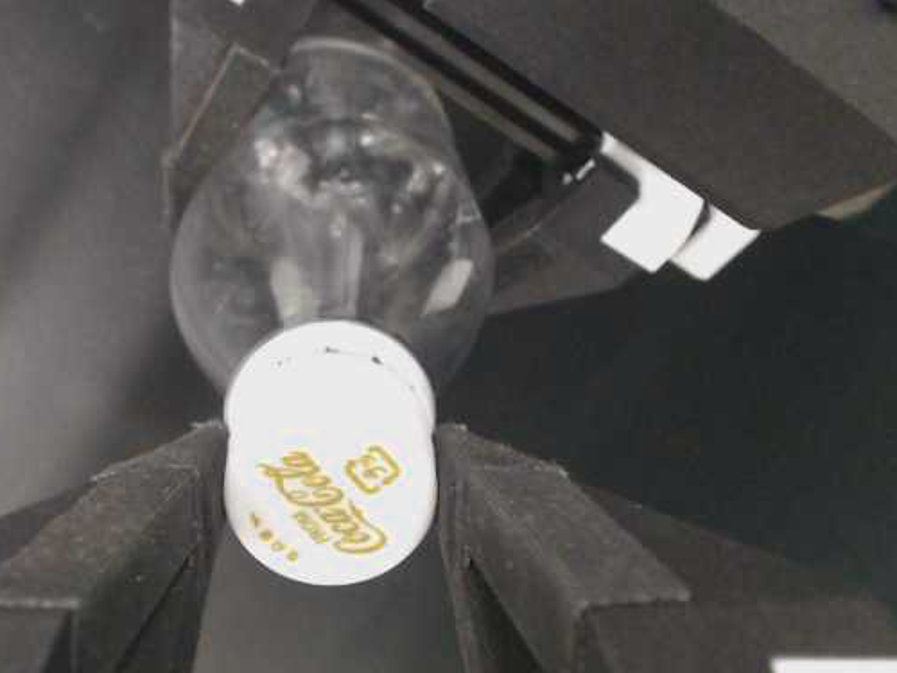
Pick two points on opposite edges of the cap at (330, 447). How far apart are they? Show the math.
Real size ≈ 3.8 cm
Edge pixels: (330, 322), (330, 584)
Size in the image = 584 - 322 = 262 px
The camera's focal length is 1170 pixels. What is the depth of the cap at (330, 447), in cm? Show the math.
Distance = focal length · real size / size in the image = 1170 · 3.8 / 262 = 17.0 cm
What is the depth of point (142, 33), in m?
0.318
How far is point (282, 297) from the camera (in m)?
0.209
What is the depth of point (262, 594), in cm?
40.4
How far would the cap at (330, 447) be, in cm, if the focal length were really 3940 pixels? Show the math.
Distance = focal length · real size / size in the image = 3940 · 3.8 / 262 = 57.1 cm
